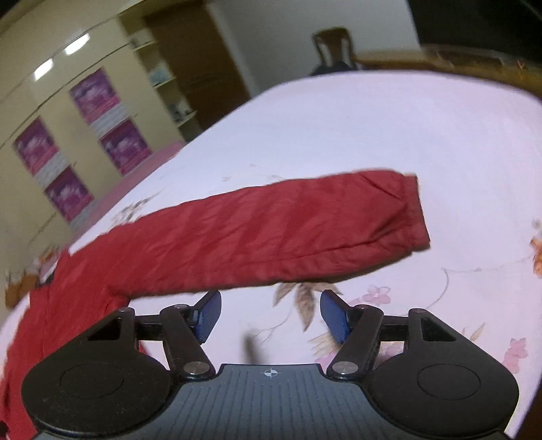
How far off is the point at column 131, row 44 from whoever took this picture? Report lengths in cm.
154.4 centimeters
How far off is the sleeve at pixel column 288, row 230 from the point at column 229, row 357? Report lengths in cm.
12.1 centimeters
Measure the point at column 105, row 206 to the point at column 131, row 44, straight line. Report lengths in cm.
158.4 centimeters
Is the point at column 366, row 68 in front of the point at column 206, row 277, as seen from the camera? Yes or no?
No
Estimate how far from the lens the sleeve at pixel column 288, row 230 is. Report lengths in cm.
22.6 centimeters
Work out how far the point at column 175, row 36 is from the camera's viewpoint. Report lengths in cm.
203.0 centimeters
